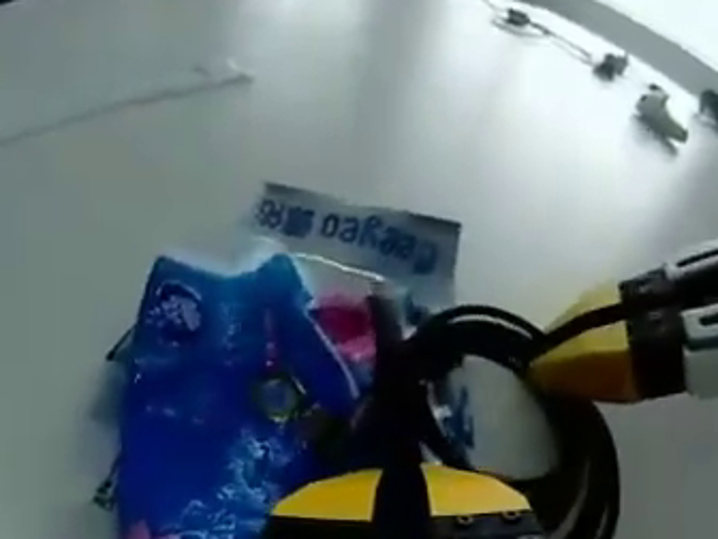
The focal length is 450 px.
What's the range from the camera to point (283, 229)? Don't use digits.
Two hundred twelve millimetres

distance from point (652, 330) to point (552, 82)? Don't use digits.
Five hundred sixty-three millimetres

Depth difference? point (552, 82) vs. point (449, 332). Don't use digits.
Four hundred six millimetres

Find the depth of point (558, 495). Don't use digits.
One hundred forty-three millimetres

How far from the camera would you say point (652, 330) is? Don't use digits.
One hundred thirty-six millimetres

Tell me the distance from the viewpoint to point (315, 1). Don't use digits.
Six hundred twenty-two millimetres

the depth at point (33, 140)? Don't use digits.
Two hundred forty-five millimetres

